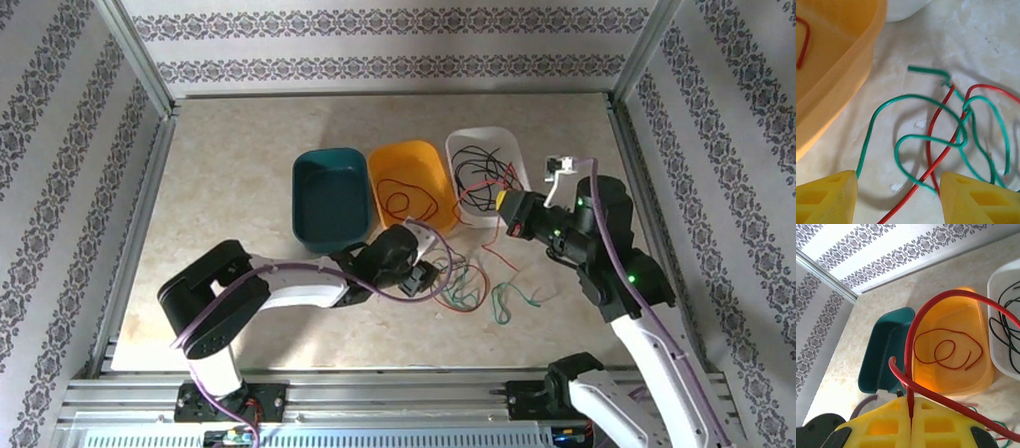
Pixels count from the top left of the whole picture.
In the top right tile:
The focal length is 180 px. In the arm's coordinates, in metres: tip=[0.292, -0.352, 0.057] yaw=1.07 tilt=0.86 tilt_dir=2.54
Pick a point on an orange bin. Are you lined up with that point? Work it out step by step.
Orange bin: pixel (844, 70)
Going straight down, the gripper lands at: (890, 183)
Offset right in the picture ≈ -0.030 m
Offset up in the picture ≈ 0.048 m
Picture right, in the arm's axes = (cos(yaw), sin(yaw)) = (cos(1.07), sin(1.07)) = (0.480, 0.877)
Picture up, in the arm's axes = (-sin(yaw), cos(yaw)) = (-0.877, 0.480)
Move = offset right · picture right + offset up · picture up = -0.030 · (0.480, 0.877) + 0.048 · (-0.877, 0.480) = (-0.056, -0.003) m
Goal = tip + move = (0.292, -0.352) + (-0.056, -0.003) = (0.236, -0.355) m
Length of the move = √((-0.056)² + (-0.003)²) = 0.056 m
Lined up (within 0.02 m)? 0.056 ≥ 0.02, so no
